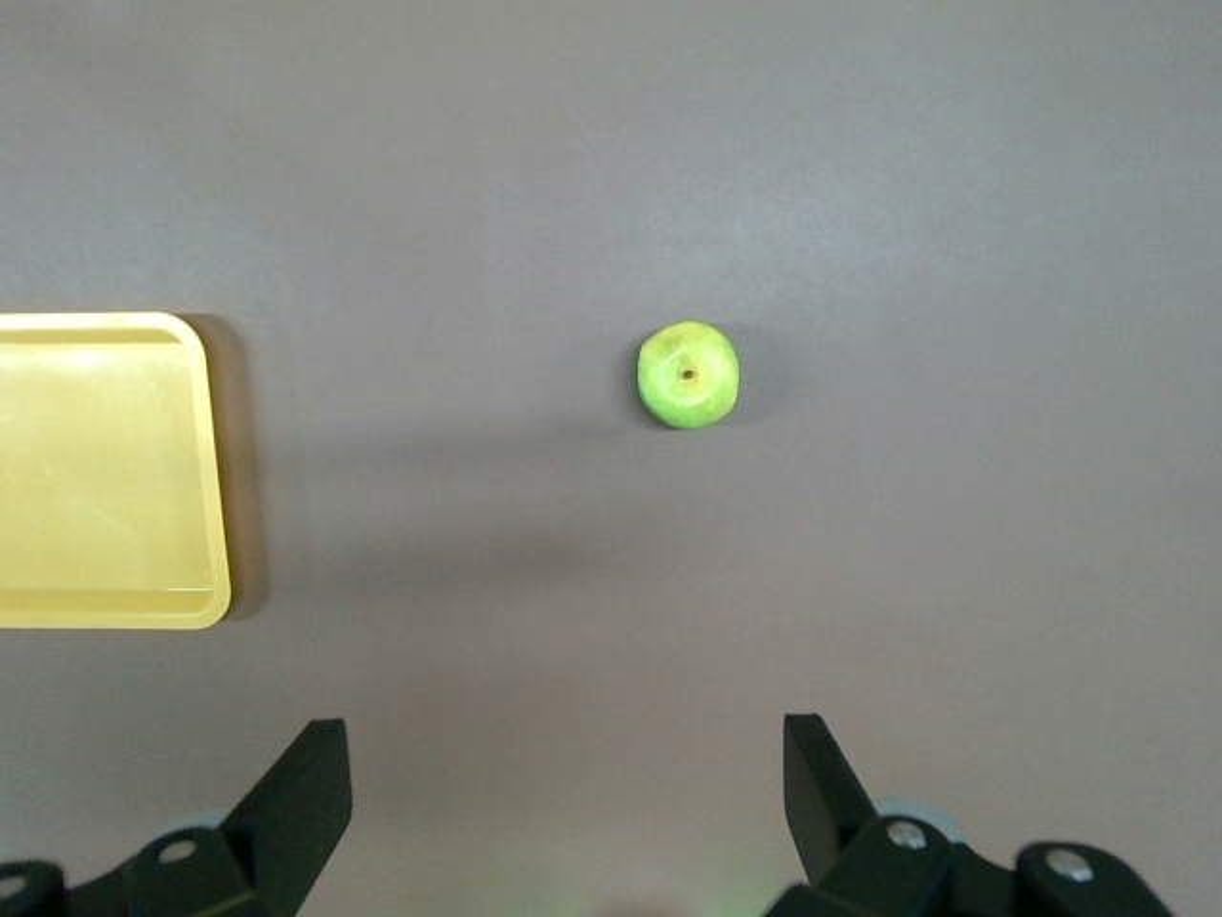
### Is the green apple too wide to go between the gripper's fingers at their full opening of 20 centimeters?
no

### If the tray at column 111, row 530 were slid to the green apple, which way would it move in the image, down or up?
up

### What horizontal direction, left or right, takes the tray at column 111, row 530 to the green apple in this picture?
right

